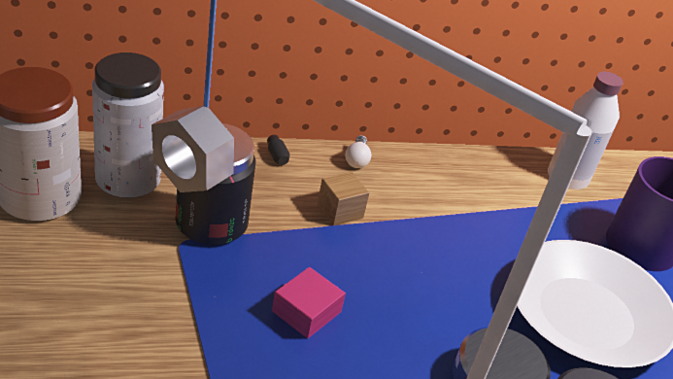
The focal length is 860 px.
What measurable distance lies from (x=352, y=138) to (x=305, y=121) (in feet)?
0.291

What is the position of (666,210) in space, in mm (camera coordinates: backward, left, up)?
(-916, -348, -22)

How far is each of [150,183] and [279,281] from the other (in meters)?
0.184

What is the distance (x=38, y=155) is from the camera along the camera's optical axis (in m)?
0.822

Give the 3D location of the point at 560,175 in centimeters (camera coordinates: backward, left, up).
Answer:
(-31.8, -8.2, 0.5)

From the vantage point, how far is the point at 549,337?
2.735 ft

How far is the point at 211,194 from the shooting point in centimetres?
84.0

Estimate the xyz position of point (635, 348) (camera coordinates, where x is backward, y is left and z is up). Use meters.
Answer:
(-0.861, -0.297, -0.158)

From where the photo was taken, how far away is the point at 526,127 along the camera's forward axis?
1489 millimetres

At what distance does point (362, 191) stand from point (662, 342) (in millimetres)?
340

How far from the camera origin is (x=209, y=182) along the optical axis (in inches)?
17.04

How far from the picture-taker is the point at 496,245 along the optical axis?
961mm

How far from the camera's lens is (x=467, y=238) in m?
0.962

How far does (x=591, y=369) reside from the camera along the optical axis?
79.5 centimetres

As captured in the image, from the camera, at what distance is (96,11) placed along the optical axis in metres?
1.226
